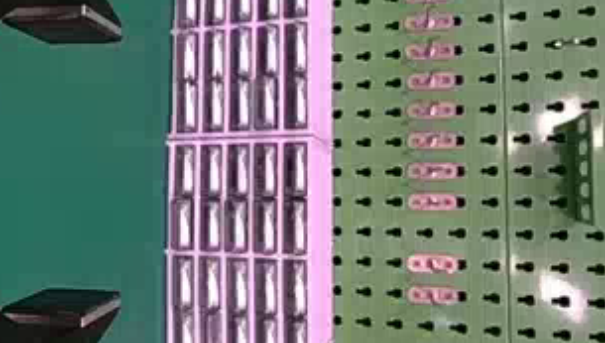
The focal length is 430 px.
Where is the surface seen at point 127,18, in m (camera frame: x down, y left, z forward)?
(-0.204, 0.233, 0.573)

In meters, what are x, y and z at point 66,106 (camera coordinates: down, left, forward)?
(-0.074, 0.265, 0.485)

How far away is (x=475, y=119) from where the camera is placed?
2.225 feet

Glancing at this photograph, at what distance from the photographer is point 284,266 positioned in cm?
58.7

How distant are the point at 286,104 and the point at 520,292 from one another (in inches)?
18.00

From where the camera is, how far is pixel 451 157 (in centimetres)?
68.4

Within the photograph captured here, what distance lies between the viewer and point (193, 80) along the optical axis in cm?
63.4

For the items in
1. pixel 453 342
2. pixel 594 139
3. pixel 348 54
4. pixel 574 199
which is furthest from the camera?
pixel 348 54

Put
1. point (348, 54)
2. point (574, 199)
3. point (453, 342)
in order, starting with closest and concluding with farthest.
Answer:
1. point (574, 199)
2. point (453, 342)
3. point (348, 54)

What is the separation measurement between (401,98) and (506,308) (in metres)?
0.37

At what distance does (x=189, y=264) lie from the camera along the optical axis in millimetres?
619

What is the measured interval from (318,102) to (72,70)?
32.3cm

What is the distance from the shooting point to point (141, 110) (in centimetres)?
59.5

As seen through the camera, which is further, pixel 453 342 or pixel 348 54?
pixel 348 54

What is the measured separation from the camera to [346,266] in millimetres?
717

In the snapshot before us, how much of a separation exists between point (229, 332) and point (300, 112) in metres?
0.32

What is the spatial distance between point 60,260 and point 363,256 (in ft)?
1.53

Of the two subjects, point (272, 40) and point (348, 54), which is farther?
point (348, 54)

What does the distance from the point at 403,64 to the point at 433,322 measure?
1.389 feet

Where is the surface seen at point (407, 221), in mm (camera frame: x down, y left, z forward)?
(81, -172, 696)

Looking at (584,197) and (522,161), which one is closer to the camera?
(584,197)

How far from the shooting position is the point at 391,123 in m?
0.71

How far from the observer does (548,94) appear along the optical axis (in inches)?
25.69
